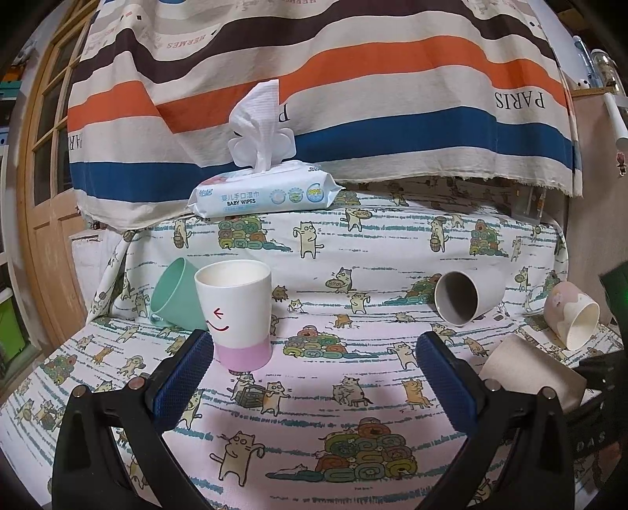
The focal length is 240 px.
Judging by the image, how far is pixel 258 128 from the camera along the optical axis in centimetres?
29.0

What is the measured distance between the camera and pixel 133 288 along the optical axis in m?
0.328

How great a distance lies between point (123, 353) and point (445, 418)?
15.01 inches

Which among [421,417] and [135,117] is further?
[135,117]

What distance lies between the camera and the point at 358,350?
270mm

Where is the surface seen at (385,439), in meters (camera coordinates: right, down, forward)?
(0.059, 0.144, 0.150)

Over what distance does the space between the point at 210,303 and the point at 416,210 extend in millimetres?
330

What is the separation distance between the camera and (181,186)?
0.346m

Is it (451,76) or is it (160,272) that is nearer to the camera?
(451,76)

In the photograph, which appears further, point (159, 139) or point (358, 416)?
point (159, 139)

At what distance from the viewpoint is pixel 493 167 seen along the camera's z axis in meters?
0.281

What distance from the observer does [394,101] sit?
1.002 ft

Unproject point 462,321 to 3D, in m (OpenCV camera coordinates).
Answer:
(0.223, 0.088, 0.301)

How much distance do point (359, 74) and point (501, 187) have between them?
1.477 feet

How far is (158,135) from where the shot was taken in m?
0.284

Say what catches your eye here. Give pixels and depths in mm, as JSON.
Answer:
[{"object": "cat-print cloth", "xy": [314, 392], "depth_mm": 209}]

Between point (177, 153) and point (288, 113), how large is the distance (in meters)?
0.195

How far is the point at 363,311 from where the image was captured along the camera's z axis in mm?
359
